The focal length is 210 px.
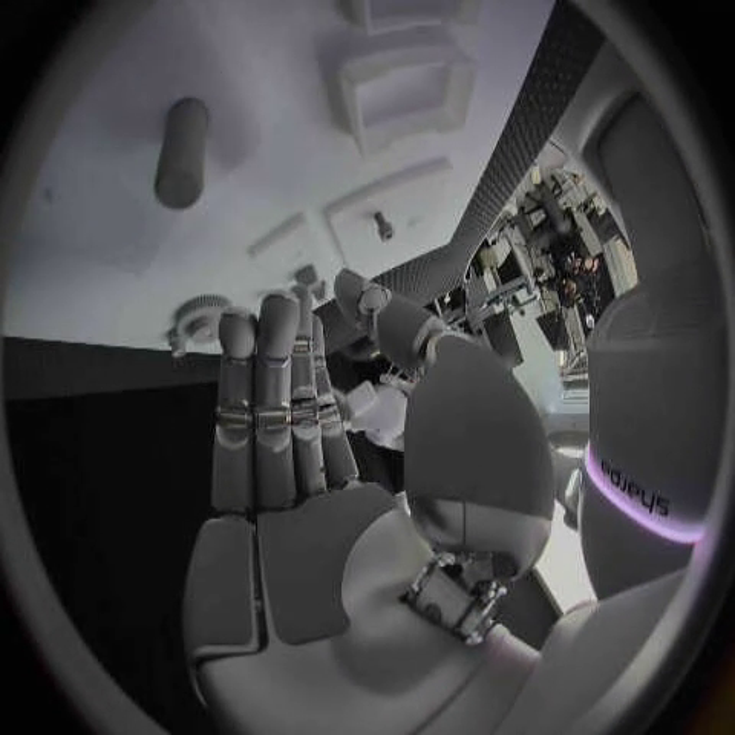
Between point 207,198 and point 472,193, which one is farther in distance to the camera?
point 472,193

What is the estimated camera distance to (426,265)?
0.350 meters

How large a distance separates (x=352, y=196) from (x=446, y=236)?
187mm

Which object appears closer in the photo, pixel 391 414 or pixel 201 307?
pixel 201 307

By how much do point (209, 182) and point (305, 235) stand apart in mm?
89

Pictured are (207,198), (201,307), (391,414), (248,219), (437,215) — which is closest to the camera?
(207,198)

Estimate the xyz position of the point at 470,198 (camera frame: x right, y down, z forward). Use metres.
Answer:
(0.129, -0.161, 0.197)

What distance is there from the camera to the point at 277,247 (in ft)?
0.505

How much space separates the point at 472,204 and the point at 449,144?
0.124 meters

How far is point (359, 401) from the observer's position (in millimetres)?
316

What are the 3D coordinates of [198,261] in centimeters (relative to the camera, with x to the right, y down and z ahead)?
(-12.5, -6.3, 11.8)

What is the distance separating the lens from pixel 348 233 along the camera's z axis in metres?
0.178

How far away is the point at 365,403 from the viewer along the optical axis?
31.5 cm

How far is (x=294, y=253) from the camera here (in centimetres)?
17.2

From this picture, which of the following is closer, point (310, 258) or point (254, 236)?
point (254, 236)

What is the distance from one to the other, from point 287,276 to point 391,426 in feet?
0.785

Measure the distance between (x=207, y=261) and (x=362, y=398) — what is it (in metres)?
0.250

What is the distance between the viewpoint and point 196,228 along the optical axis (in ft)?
0.315

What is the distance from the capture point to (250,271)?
0.537 ft

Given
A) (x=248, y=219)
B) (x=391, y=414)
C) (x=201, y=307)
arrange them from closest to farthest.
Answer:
(x=248, y=219) → (x=201, y=307) → (x=391, y=414)

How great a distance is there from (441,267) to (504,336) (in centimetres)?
105.4

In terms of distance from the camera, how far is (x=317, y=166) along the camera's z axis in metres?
0.105

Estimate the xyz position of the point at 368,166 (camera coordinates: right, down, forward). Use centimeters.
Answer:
(0.3, -11.1, 11.9)
